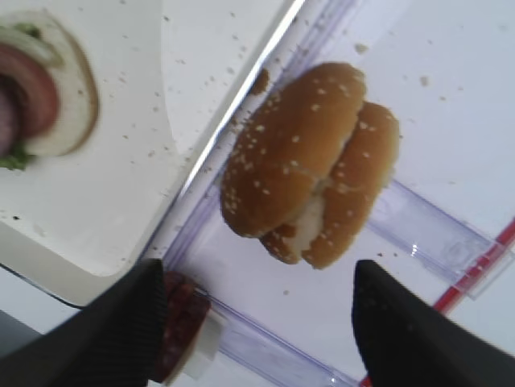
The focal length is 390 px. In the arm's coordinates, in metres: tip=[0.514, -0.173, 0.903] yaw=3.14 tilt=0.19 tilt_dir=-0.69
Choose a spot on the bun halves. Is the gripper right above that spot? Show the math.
Bun halves: at (310, 165)
Going straight down, the gripper lands at: (274, 234)
Gap right in the picture ≈ 0.013 m
Gap up in the picture ≈ 0.031 m
Picture right, in the arm's axes = (cos(yaw), sin(yaw)) = (cos(3.14), sin(3.14)) = (-1.000, 0.002)
Picture up, in the arm's axes = (-sin(yaw), cos(yaw)) = (-0.002, -1.000)
Move = gap right × picture right + gap up × picture up = 0.013 × (-1.000, 0.002) + 0.031 × (-0.002, -1.000) = (-0.013, -0.031) m
New position = tip + move = (0.514, -0.173) + (-0.013, -0.031) = (0.501, -0.204) m
Length of the move = √((-0.013)² + (-0.031)²) = 0.034 m
Lined up (within 0.02 m)? 0.034 ≥ 0.02, so no
